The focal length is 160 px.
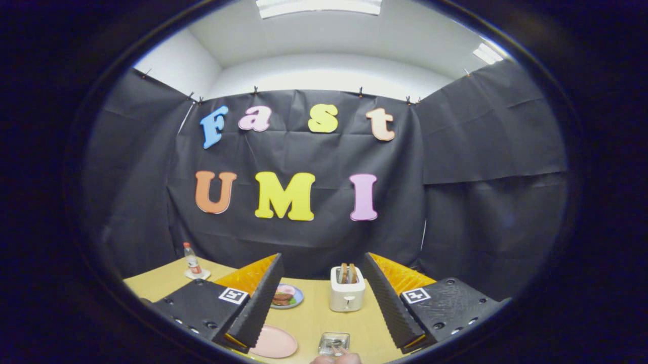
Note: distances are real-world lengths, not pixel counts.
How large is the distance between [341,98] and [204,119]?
106.7 cm

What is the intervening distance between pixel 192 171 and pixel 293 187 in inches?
28.31

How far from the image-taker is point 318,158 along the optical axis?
3.008 ft

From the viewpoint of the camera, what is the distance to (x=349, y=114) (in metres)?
1.002

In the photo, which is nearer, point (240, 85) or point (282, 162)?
point (282, 162)

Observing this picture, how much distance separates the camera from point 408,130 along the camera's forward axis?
3.266 ft

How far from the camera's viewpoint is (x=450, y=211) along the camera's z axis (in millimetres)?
691

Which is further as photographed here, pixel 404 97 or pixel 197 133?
pixel 404 97

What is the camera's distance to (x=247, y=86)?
1.023m

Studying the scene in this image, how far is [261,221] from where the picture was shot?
0.830 m

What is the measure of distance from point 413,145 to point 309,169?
2.388ft

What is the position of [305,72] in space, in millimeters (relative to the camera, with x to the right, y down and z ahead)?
(-209, -1154, 1089)

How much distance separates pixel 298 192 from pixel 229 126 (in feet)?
2.366

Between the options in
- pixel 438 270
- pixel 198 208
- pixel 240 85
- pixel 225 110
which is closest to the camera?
pixel 438 270

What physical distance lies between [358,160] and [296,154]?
36.3 cm

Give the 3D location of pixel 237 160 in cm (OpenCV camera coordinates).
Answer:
(-55.0, -17.1, 86.2)

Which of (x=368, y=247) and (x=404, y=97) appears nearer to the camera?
(x=368, y=247)

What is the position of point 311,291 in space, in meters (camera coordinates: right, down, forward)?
(-0.082, 0.573, 0.603)

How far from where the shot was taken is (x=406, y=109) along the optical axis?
3.365 feet

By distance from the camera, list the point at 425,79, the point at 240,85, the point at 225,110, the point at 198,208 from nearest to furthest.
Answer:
the point at 198,208, the point at 225,110, the point at 240,85, the point at 425,79

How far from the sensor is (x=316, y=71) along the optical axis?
109.8 centimetres

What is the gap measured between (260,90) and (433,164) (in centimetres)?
142.6

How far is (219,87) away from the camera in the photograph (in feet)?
3.306
